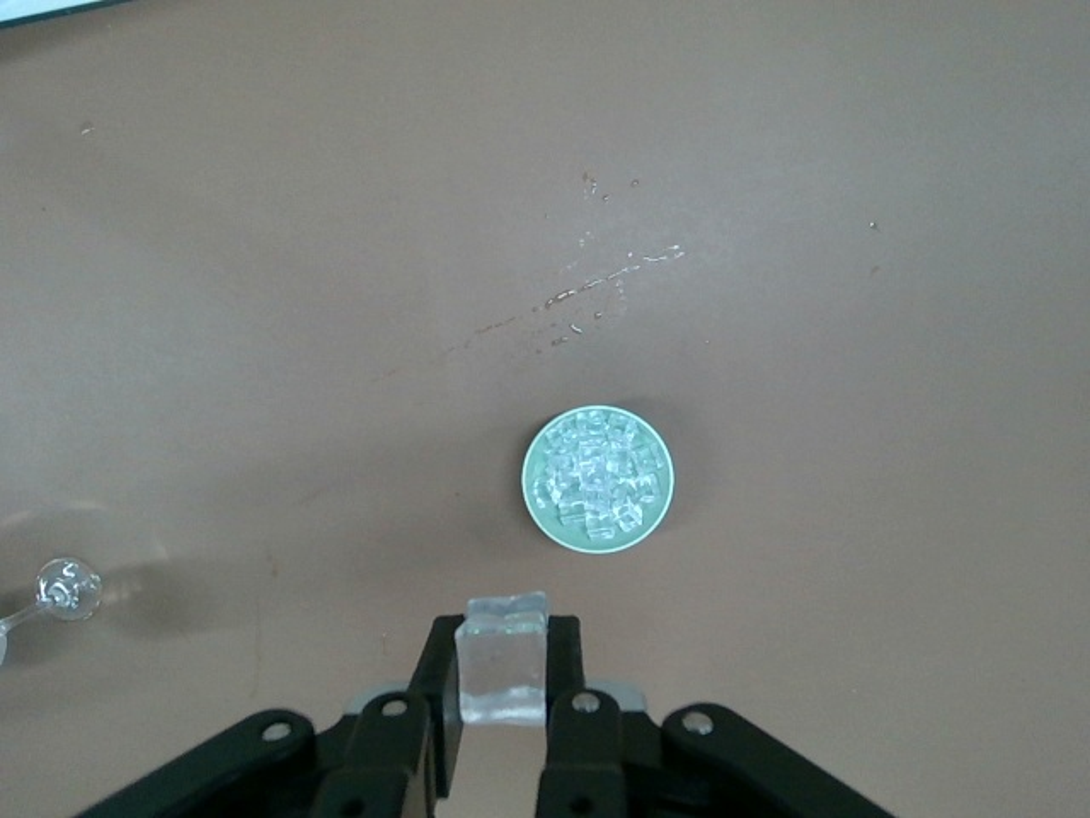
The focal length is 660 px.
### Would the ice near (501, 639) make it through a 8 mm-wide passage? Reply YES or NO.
NO.

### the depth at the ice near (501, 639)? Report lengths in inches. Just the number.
5.5

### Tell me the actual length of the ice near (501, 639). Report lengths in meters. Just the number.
0.027

